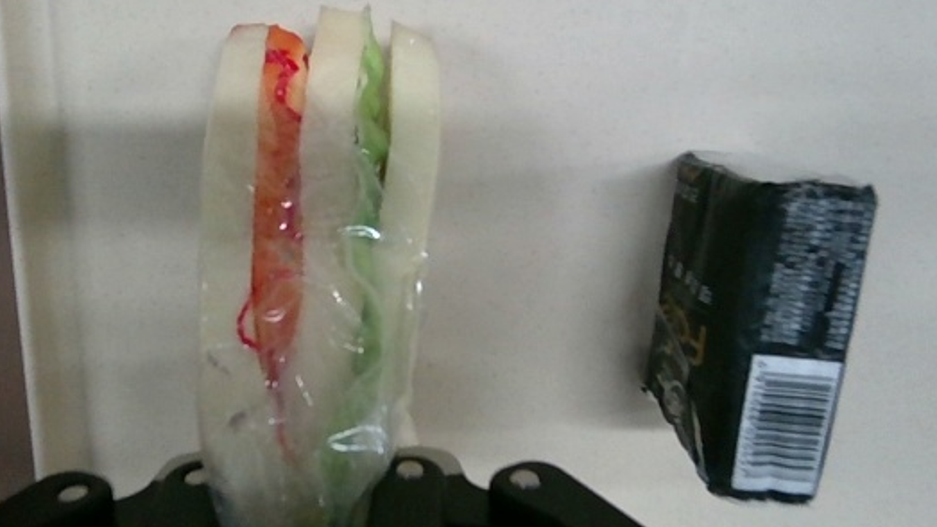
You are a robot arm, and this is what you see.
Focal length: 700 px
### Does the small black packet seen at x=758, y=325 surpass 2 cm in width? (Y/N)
Y

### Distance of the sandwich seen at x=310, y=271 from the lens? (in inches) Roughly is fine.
5 in

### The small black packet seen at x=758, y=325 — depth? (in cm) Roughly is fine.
15 cm

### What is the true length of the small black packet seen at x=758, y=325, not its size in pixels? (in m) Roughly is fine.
0.07 m

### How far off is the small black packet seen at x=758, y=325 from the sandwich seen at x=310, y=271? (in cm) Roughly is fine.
10 cm

